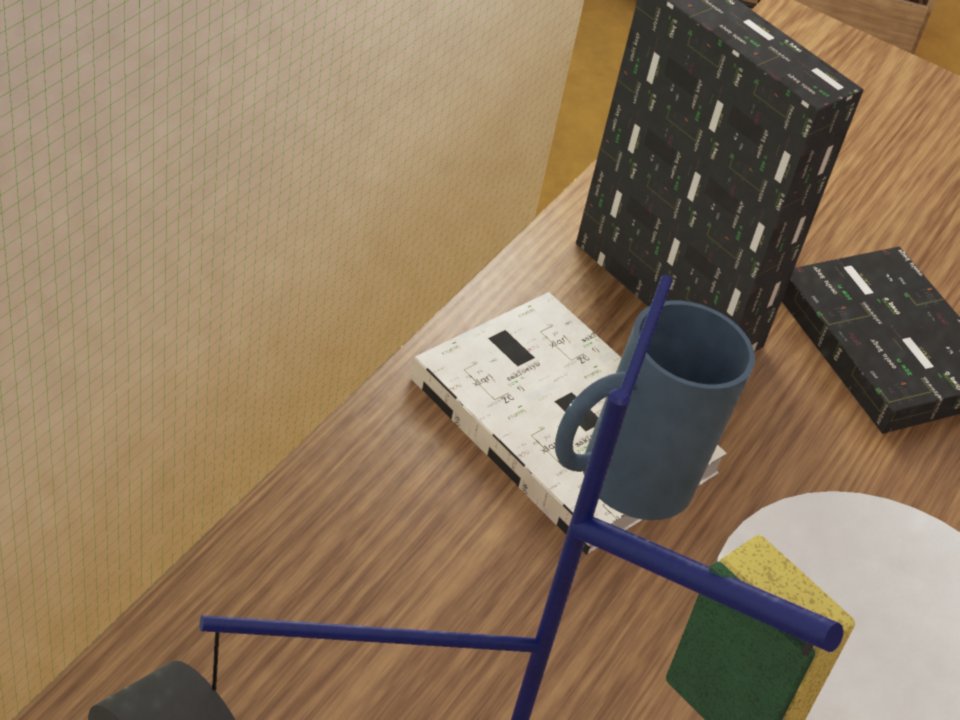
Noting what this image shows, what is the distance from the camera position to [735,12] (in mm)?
1233

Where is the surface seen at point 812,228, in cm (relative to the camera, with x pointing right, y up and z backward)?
(31.3, 12.4, -150.5)

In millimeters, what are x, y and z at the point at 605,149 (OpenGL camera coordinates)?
(106, 178, -1355)

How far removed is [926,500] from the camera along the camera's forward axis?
128.1 centimetres

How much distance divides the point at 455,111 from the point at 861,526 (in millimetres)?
748

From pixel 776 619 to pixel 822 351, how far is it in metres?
0.72

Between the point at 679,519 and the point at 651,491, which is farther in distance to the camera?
the point at 679,519

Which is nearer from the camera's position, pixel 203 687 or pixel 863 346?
pixel 203 687

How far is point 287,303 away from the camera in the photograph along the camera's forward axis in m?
1.64

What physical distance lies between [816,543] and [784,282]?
226 millimetres

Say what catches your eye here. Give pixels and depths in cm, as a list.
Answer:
- mug [666, 410]: 82.7 cm

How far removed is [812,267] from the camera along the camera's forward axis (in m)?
1.42

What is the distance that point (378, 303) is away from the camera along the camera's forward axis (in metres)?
1.86

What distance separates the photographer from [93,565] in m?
1.55

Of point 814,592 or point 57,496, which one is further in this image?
point 57,496

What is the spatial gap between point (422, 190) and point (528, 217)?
39.7cm

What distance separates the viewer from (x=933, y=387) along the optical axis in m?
1.33

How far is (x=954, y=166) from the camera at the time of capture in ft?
5.28
